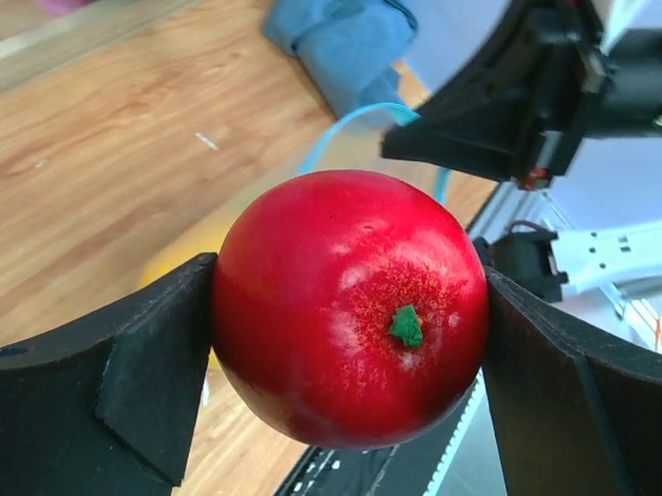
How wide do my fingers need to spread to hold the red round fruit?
I'd say 71 mm.
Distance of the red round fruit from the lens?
That's 107 mm.
